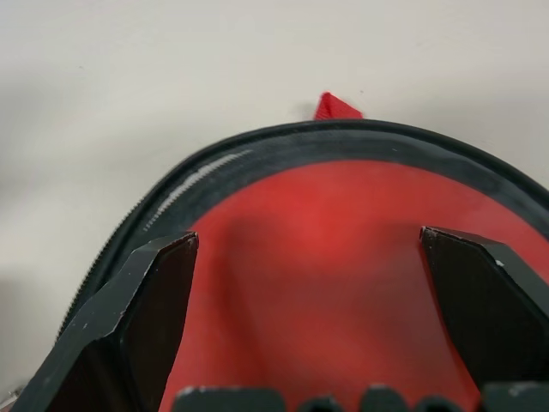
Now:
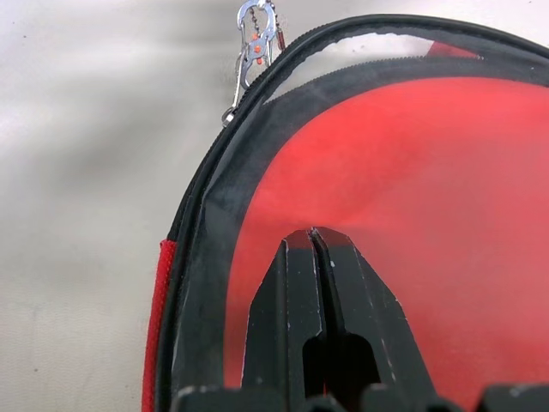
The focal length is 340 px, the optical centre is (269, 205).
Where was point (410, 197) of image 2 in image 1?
[329, 246]
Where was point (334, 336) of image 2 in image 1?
on the gripper
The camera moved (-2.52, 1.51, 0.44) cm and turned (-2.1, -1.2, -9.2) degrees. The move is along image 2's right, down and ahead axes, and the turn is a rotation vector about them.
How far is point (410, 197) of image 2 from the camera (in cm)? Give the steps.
In image 1: (329, 246)
Lens distortion: small
With the camera's turn undone = (329, 246) rotated by (2.1, 1.2, 9.2) degrees = (330, 243)
Shift in x = 330 - 410 = -80 px
Pixels from centre = 330 - 269 = 61 px
Depth = (focal length · move right - pixels from centre · move ahead) / shift = (340 · (-2.52) - 61 · 0.44) / (-80) = (-856.8 - 26.84) / (-80) = -883.64 / (-80) = 11.0 cm
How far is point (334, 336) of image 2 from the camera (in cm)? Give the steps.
In image 1: it moves with the camera, so can't triangulate
Depth by eye ≈ 6.2 cm
